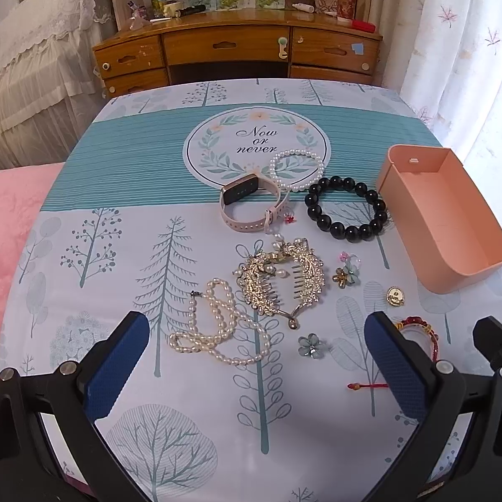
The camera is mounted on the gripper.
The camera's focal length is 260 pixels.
How far do you reckon the pink box seen at (455, 242) is from the gold hair comb seen at (253, 276)? Answer in millimeters.
around 248 mm
How wide does the pink watch seen at (248, 184) measure? Answer in millimeters.
around 63 mm
